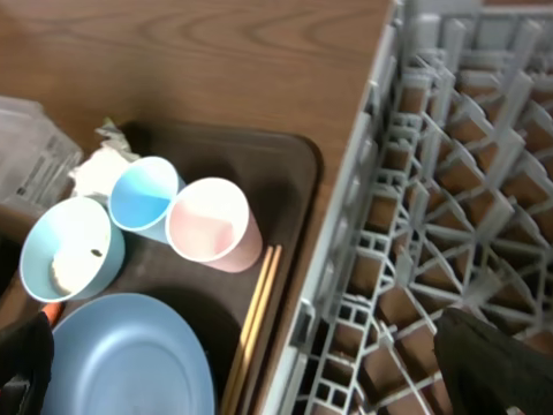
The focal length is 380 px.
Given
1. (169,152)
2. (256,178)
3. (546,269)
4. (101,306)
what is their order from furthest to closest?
(169,152) > (256,178) > (101,306) > (546,269)

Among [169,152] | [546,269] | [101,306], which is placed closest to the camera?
[546,269]

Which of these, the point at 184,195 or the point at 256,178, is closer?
the point at 184,195

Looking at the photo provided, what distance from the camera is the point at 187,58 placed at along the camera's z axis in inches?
21.33

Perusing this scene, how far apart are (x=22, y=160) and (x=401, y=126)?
433 millimetres

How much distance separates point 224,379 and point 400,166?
0.870 feet

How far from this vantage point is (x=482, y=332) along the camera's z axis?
0.273ft

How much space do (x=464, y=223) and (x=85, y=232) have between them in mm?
405

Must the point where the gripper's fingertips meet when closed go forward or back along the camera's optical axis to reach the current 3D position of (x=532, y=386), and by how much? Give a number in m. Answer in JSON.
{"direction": "back", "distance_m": 0.027}

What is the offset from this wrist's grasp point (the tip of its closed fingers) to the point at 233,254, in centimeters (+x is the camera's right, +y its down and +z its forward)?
(-2.9, 0.5, 22.0)

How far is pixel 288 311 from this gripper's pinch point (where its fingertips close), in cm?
26.7

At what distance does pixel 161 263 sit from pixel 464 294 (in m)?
0.295

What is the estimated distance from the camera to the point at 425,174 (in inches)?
14.13

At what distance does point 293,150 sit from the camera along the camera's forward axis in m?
0.427

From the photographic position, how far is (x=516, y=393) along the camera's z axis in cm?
7.0

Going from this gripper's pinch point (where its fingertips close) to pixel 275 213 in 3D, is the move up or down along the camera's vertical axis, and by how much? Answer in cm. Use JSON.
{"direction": "up", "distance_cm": 2.8}

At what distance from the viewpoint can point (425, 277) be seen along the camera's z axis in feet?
1.091

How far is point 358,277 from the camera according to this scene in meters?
0.350

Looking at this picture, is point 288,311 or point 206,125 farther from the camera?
point 206,125

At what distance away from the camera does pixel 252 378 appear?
13.10 inches

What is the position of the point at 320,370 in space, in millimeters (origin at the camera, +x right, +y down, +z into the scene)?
(36, 135, 314)

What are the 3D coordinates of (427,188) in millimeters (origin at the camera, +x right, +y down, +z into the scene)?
(142, -18, 365)

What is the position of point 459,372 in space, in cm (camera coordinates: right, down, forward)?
(4.1, 3.7, 8.7)

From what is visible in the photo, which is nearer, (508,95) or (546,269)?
(546,269)

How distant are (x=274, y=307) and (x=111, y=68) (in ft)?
1.543

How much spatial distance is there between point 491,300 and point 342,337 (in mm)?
122

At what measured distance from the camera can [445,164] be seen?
1.194ft
